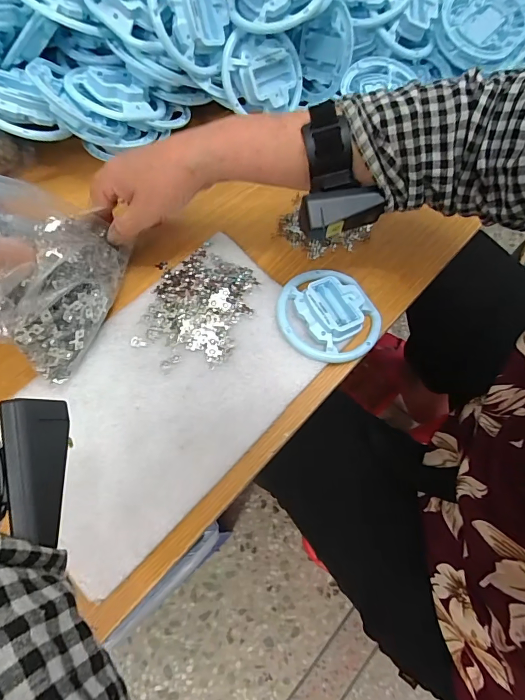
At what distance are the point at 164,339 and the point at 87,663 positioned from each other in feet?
0.935

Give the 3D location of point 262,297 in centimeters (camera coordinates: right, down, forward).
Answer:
(0.0, -5.4, 41.4)

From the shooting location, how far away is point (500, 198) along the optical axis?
0.306 m

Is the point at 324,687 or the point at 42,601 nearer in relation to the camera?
the point at 42,601

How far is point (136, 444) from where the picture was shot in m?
0.350

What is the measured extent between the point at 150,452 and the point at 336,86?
18.39 inches

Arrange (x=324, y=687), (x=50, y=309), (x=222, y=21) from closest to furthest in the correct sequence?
1. (x=50, y=309)
2. (x=222, y=21)
3. (x=324, y=687)

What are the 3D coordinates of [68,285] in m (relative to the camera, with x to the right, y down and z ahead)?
(-0.161, -0.054, 0.335)

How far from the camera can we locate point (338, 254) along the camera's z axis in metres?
0.446

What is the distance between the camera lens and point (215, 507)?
0.339 metres

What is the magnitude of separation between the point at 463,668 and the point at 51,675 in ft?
1.275

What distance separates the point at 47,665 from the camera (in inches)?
4.68

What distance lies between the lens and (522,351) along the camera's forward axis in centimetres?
34.3

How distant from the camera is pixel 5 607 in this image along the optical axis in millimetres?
122

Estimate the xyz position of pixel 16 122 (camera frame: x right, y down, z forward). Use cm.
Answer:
(-26.2, -24.2, 42.9)

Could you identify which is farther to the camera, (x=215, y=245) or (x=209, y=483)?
(x=215, y=245)

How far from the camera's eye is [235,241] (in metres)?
0.450

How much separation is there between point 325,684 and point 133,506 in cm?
90.5

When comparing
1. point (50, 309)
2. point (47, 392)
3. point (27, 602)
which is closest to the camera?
point (27, 602)

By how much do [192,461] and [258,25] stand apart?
0.439 metres

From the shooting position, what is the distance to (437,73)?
0.512 metres

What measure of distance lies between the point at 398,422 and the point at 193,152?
3.373 feet
